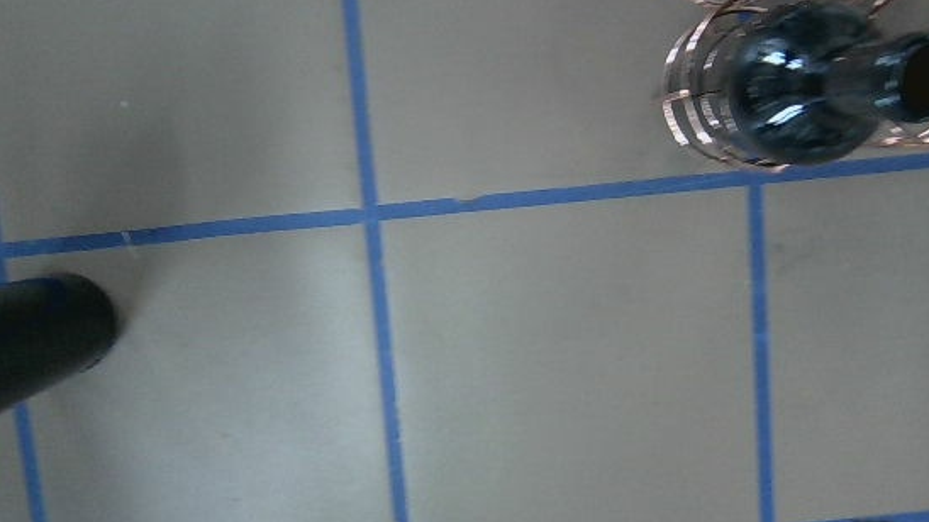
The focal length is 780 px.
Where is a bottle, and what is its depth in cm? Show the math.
Pixel: (814, 82)
Edges: (841, 5), (841, 156)
Apparent span = 156 - 5 = 151 px
Physical span ≈ 6.4 cm
Depth = focal length * physical span / apparent span = 780 * 6.4 / 151 = 33.1 cm
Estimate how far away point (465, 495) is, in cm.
52.1
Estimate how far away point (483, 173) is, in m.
0.494
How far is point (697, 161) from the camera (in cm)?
49.6
